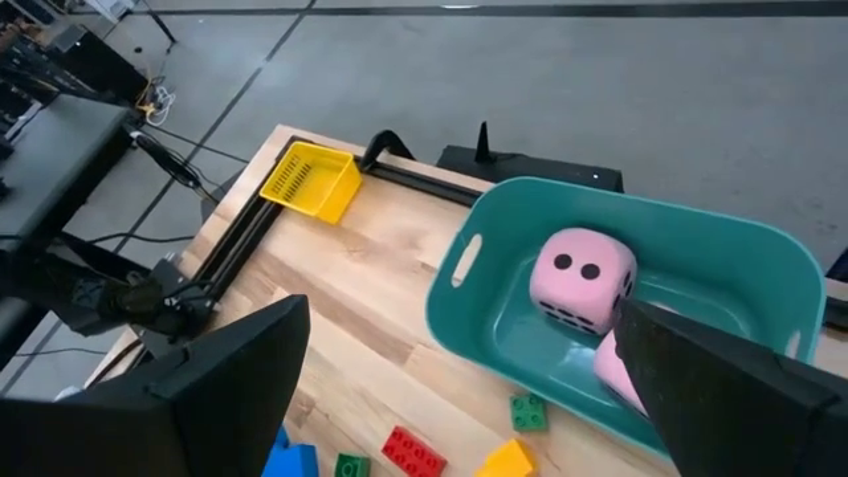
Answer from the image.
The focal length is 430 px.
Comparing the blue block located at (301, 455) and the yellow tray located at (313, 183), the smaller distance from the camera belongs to the blue block.
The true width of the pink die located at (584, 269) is 9.0 cm.
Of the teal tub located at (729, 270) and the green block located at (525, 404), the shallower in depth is the teal tub.
